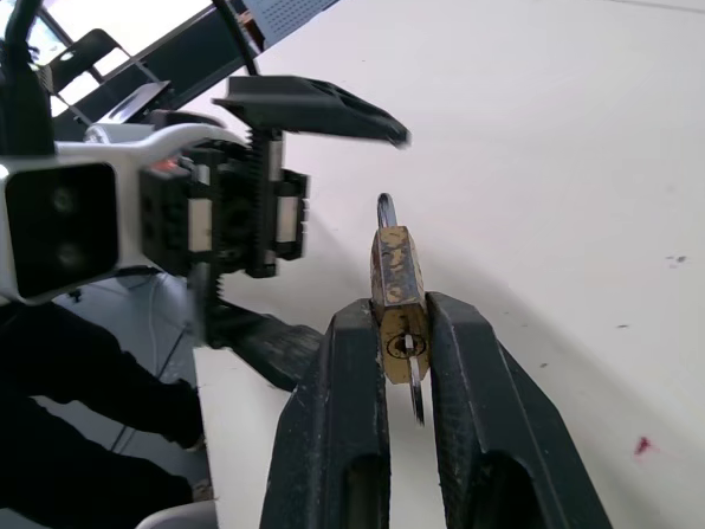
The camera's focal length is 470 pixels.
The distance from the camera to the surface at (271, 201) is 0.175m.
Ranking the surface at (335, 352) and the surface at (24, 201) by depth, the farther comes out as the surface at (24, 201).
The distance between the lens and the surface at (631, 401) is 0.170m.
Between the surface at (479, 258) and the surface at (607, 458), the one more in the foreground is the surface at (607, 458).
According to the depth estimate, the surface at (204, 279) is 0.164m from the camera.
